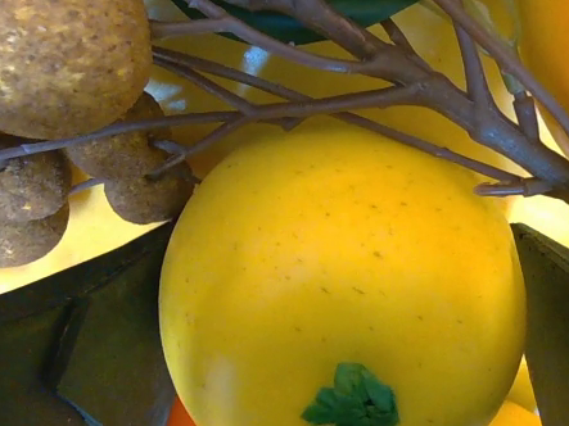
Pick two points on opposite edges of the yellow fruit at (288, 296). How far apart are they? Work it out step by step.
True size: about 7.1 cm
Opposite edges: (161, 296), (523, 296)
Size in pixels = 523 - 161 = 362 px
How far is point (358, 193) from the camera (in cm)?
9.0
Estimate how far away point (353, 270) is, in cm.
8.6
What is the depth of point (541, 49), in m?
0.09
